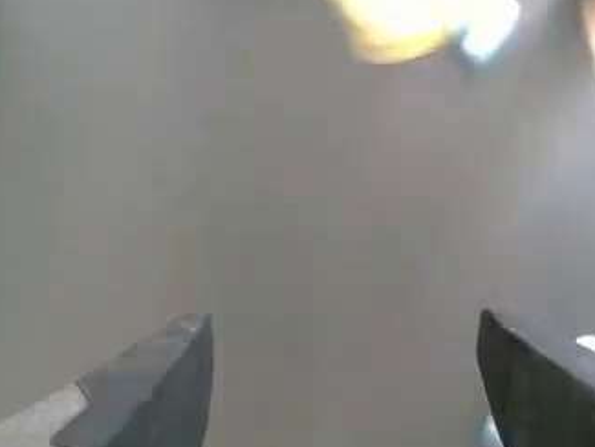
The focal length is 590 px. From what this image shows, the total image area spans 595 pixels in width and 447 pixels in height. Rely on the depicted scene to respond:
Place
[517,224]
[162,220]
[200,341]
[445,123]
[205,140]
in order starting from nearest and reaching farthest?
[200,341], [162,220], [205,140], [517,224], [445,123]

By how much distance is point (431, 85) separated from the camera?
0.426m

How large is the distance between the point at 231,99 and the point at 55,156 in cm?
11.0

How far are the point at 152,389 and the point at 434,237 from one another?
0.285 m

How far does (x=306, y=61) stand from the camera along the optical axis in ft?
1.316

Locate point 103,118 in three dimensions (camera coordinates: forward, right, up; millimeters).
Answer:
(323, -106, 57)

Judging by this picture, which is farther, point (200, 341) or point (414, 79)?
point (414, 79)

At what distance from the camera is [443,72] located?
0.440m

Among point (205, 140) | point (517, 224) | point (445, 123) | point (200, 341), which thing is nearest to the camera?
point (200, 341)

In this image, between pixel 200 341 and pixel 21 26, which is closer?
pixel 200 341

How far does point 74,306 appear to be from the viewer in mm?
257

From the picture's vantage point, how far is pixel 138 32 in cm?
37.1

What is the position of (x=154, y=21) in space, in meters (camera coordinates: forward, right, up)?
(0.380, -0.092, 0.129)

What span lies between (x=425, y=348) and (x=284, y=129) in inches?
6.00

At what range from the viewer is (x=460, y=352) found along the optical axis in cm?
30.1

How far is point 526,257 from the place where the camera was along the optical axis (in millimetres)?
354

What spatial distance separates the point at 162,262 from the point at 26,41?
0.164 meters

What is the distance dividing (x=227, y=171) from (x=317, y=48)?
136 millimetres

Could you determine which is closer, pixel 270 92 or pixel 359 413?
pixel 359 413

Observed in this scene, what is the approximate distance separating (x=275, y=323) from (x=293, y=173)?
9.6 cm

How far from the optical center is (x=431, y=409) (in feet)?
0.911

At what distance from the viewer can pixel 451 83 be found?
433mm

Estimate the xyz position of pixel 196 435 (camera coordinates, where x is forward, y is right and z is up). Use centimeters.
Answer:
(9.2, -1.6, -3.3)
